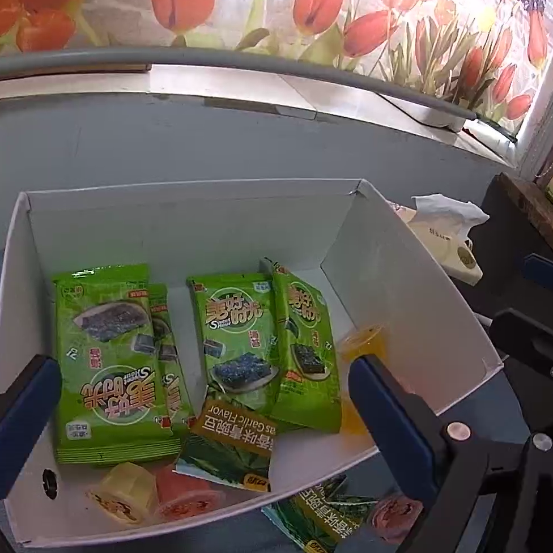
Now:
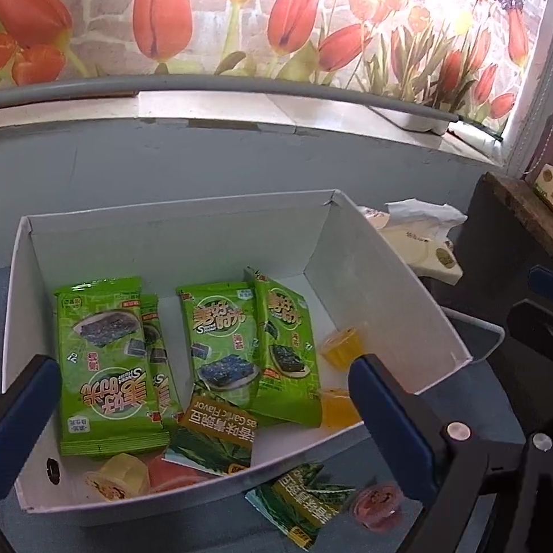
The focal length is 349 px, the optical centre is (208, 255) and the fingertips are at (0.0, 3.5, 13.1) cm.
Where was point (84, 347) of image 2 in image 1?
[85, 341]
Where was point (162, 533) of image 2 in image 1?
[170, 550]
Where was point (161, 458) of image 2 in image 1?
[171, 469]
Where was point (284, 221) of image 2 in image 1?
[306, 210]
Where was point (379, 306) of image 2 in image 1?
[404, 305]
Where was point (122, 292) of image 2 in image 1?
[129, 281]
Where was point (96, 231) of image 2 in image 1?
[102, 211]
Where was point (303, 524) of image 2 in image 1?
[321, 538]
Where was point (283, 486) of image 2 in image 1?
[304, 499]
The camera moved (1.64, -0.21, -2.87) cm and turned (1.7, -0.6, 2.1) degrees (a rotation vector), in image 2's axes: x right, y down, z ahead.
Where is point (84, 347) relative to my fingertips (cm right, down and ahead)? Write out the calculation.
Match in image 1: (85, 341)
Lens distortion: small
With the camera's turn undone = (85, 341) rotated by (-1.7, 0.6, -2.1) degrees = (92, 356)
Shift in y = 356 − 347 = 9 px, too small to triangulate
Depth by eye ≈ 25.7 cm
Right of the camera ≈ -9.8 cm
Down from the camera ≈ 7.2 cm
Offset = (right, down, depth) − fingertips = (-9.8, 7.2, 25.7) − (0.0, 3.5, 13.1) = (-9.8, 3.7, 12.6) cm
Would the fingertips close on that exact spot? no
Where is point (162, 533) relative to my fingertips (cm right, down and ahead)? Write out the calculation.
Match in image 1: (170, 550)
Lens distortion: too large to triangulate
Depth by eye ≈ 19.1 cm
Right of the camera ≈ -3.3 cm
Down from the camera ≈ 20.0 cm
Offset = (right, down, depth) − fingertips = (-3.3, 20.0, 19.1) − (0.0, 3.5, 13.1) = (-3.3, 16.5, 6.0) cm
Would the fingertips close on that exact spot? no
